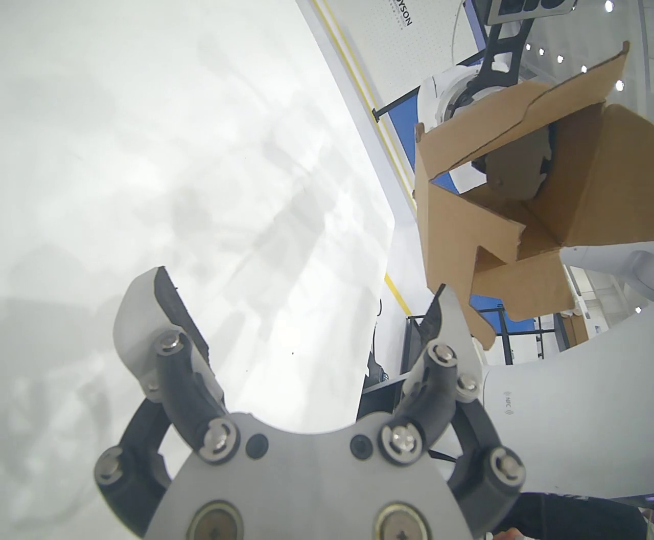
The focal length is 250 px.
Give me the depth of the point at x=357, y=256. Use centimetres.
Approx. 49.6 cm.

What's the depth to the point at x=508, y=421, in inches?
Approx. 14.7 in.

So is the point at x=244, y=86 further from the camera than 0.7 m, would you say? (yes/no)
No.

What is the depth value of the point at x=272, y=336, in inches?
Approx. 11.0 in.

